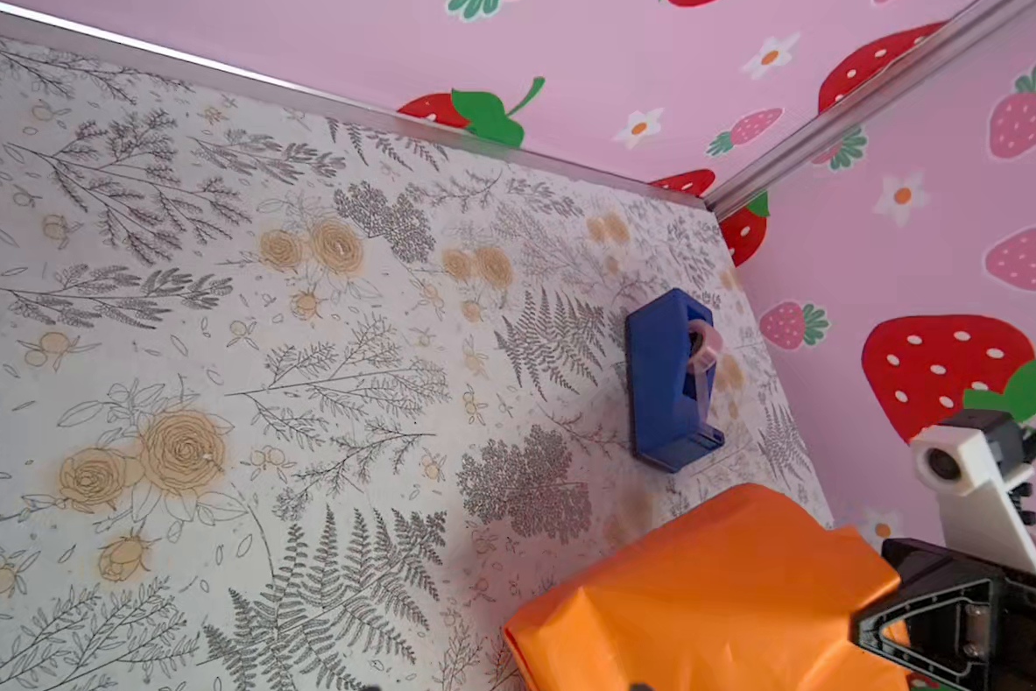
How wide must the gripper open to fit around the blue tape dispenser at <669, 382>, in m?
Roughly 0.078 meters
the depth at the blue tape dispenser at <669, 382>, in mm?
Roughly 530 millimeters
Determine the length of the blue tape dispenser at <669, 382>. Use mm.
Roughly 157 millimeters
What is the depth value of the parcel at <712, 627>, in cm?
Roughly 31.0 centimeters
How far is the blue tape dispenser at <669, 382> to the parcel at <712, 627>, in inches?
Roughly 9.9 inches
